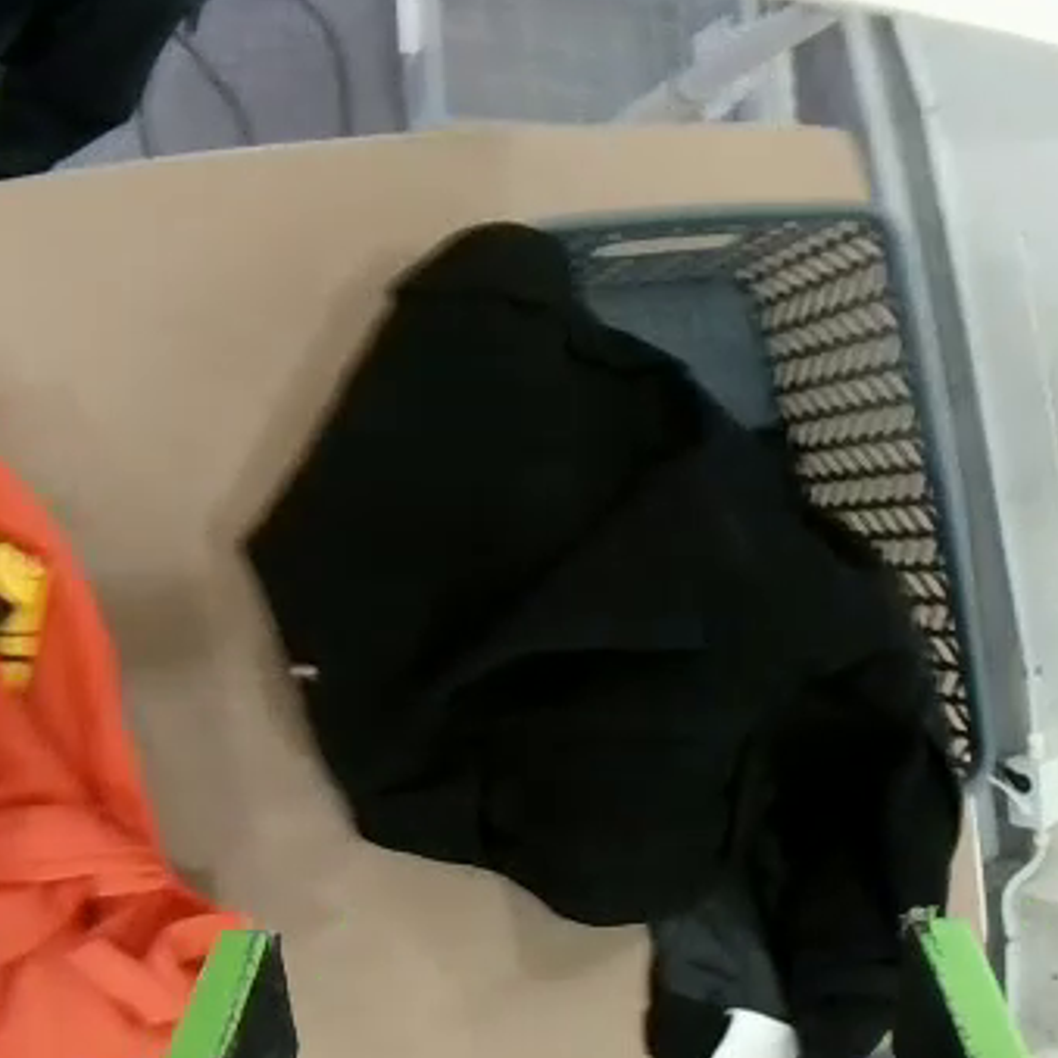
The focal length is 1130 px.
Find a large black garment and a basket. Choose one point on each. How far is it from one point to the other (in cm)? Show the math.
Large black garment: at (610, 675), depth ≈ 43.0 cm
Basket: at (775, 307), depth ≈ 62.2 cm
Offset in the image plane ≈ 21.8 cm
Depth offset = 62.2 - 43.0 = 19.2 cm
Straight-line distance = sqrt(offset in the image plane^2 + depth offset^2) = sqrt(21.8^2 + 19.2^2) = 29.0 cm
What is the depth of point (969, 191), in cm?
177.8
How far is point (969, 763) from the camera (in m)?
0.564
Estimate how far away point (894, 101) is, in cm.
184.3
